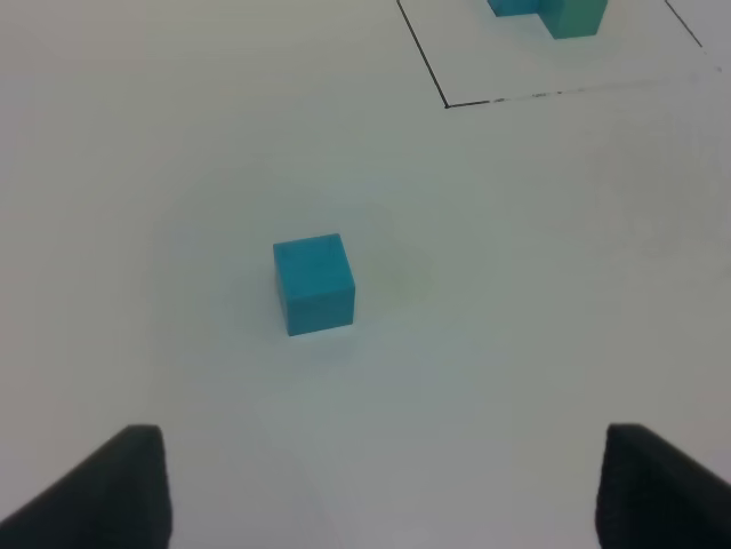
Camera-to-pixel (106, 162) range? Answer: It's 0.468 m away.
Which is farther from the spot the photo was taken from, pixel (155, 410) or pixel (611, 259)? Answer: Pixel (611, 259) is farther.
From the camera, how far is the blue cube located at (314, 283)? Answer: 0.373 m, roughly.
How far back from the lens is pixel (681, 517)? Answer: 0.095 m.
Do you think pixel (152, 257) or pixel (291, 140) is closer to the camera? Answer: Should be pixel (152, 257).
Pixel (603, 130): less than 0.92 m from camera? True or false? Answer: true
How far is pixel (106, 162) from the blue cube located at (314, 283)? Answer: It comes to 0.192 m.
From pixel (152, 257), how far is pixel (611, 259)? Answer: Around 0.287 m, point to point.
